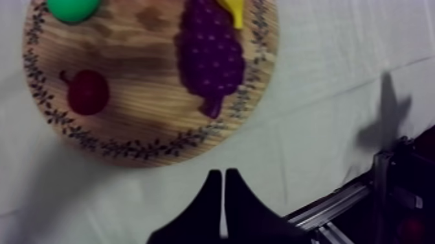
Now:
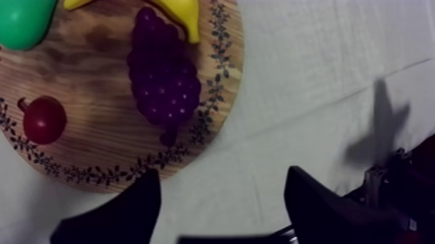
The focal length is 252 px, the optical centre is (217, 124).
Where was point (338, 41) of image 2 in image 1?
[352, 37]
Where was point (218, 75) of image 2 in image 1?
[256, 58]
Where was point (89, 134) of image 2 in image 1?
[132, 108]
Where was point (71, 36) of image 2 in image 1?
[120, 14]
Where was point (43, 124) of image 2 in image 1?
[92, 93]
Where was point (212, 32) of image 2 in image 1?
[253, 21]
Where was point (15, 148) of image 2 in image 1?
[49, 122]
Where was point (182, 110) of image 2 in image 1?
[230, 85]
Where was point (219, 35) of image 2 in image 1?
[258, 24]
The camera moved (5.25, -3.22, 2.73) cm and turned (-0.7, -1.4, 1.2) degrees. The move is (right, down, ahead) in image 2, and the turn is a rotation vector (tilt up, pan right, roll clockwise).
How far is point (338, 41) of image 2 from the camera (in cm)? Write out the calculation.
Same point in image 1: (352, 37)
Lens distortion: too large to triangulate
Depth by eye: about 30.2 cm
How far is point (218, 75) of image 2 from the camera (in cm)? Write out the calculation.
Same point in image 1: (256, 58)
Lens distortion: small
Without the rotation = (256, 58) rotated by (0.7, 1.4, -1.2) degrees = (261, 54)
Shift in x = 261 - 218 = 43 px
Pixels from centre = 261 - 217 = 44 px
Depth = (focal length * move right - pixels from centre * move ahead) / shift = (252 * 5.25 - 44 * 2.73) / 43 = (1323 - 120.12) / 43 = 1202.88 / 43 = 28.0 cm
